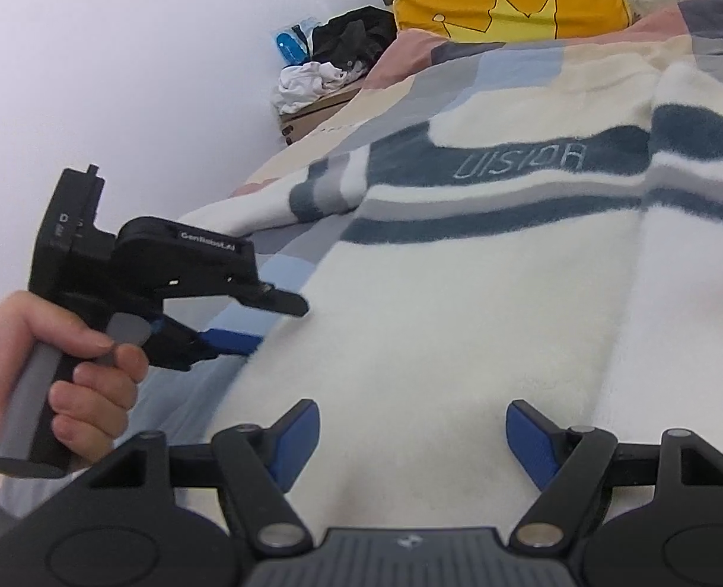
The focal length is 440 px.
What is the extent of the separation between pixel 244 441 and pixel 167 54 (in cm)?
139.8

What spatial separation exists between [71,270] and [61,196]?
0.049 m

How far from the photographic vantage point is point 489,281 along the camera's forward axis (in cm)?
26.1

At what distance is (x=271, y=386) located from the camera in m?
0.278

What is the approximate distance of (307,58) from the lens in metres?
1.364

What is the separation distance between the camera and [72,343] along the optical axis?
7.84 inches

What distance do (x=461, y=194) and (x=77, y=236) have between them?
0.297 meters

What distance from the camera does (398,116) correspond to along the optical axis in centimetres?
72.2

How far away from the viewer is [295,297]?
0.302 metres

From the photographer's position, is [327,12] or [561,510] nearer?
[561,510]

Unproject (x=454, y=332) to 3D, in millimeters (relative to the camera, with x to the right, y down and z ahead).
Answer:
(51, 22, 241)

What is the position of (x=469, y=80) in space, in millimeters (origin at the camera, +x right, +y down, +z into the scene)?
(188, -391, 719)

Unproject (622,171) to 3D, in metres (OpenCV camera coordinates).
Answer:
(0.203, -0.099, 0.293)

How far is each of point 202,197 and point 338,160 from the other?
0.819 m

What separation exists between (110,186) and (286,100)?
0.602m

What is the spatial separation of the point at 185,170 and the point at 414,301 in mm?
1155

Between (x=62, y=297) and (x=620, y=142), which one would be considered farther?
(x=620, y=142)

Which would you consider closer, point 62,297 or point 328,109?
point 62,297

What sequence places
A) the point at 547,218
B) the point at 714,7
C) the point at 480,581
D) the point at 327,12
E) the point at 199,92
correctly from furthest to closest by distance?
the point at 327,12 → the point at 199,92 → the point at 714,7 → the point at 547,218 → the point at 480,581

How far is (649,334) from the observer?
0.138 m

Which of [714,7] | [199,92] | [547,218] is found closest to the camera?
[547,218]

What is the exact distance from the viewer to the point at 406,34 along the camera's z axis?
3.066ft

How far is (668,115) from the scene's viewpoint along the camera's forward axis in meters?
0.271
